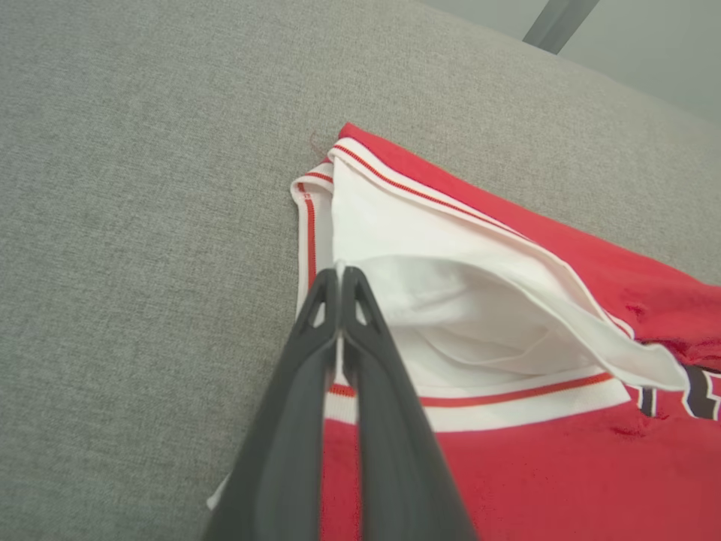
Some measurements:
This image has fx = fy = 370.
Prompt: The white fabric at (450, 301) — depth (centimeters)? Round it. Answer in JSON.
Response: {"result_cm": 16}

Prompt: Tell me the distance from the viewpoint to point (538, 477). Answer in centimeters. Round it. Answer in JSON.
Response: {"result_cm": 16}

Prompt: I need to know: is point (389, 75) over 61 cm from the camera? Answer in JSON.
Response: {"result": false}

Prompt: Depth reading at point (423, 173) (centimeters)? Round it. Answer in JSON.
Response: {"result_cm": 21}

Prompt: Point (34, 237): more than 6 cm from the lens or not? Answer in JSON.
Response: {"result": true}

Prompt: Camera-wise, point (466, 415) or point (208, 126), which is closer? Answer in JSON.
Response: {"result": "point (466, 415)"}

